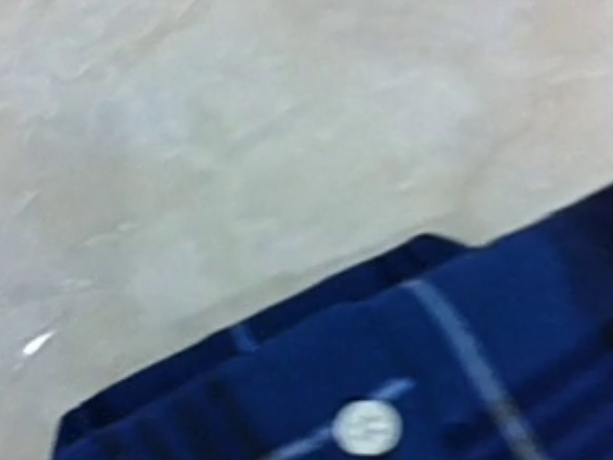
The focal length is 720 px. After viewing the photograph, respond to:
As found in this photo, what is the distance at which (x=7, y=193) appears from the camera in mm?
243

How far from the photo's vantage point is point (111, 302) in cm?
22.5

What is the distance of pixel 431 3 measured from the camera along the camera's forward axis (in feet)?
0.921

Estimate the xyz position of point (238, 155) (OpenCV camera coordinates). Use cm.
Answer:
(-2.3, -2.6, 24.9)

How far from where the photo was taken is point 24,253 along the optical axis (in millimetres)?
232

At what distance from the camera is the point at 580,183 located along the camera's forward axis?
0.804ft

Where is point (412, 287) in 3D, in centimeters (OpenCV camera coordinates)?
(2.6, 1.4, 17.7)

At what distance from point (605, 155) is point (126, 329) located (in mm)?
180

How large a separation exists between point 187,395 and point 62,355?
80mm

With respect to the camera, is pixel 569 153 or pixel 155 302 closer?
pixel 155 302

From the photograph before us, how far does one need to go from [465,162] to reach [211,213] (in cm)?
9.0

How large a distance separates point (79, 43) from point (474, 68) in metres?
0.155

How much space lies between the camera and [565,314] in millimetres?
174

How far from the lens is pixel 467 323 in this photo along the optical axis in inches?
6.66

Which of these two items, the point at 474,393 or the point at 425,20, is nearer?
the point at 474,393

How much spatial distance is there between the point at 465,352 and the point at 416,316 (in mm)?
15

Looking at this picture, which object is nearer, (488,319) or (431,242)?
(488,319)

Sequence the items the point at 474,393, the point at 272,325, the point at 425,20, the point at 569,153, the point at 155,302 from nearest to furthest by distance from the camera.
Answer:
1. the point at 474,393
2. the point at 272,325
3. the point at 155,302
4. the point at 569,153
5. the point at 425,20

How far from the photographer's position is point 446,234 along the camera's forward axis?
23.6cm

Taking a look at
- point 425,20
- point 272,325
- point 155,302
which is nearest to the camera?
point 272,325

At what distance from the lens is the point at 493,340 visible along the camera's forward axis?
0.549 feet

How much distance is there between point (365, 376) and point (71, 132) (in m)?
0.152

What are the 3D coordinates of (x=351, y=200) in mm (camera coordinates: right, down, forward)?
(15, -10, 242)
